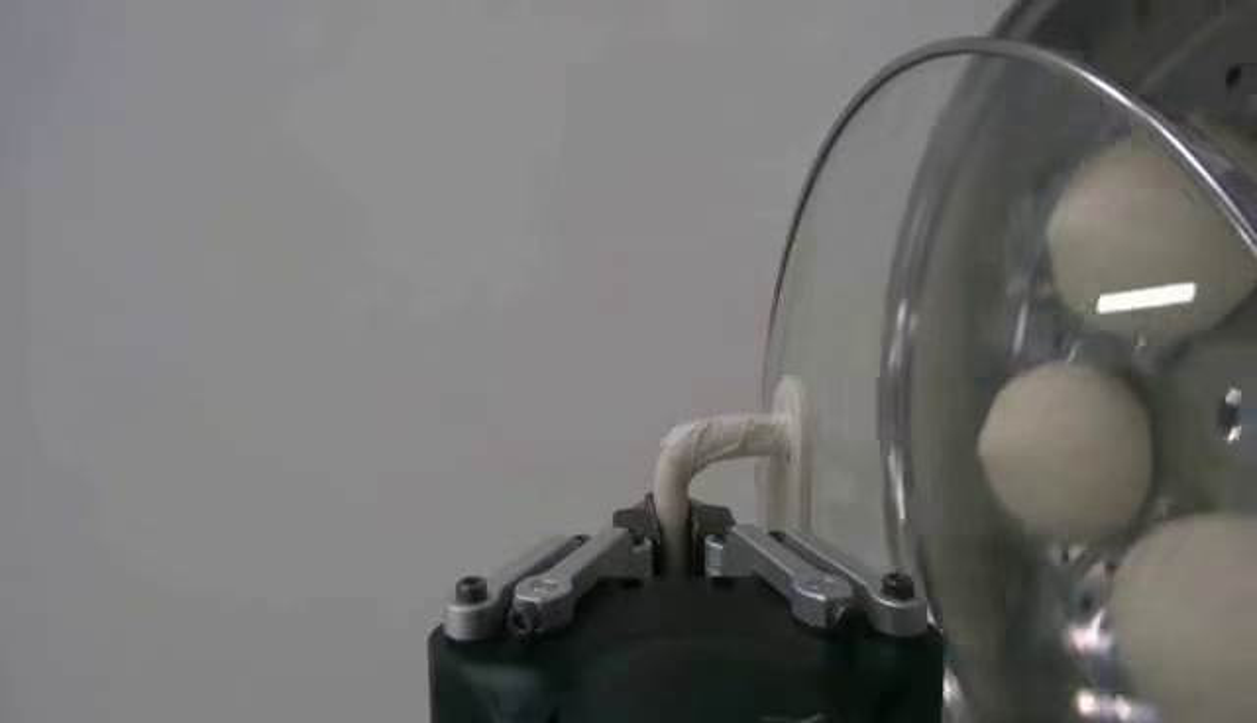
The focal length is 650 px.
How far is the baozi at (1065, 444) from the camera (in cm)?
27.3
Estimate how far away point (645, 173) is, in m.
0.553
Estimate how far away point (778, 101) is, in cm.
55.8
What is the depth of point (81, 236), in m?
0.516
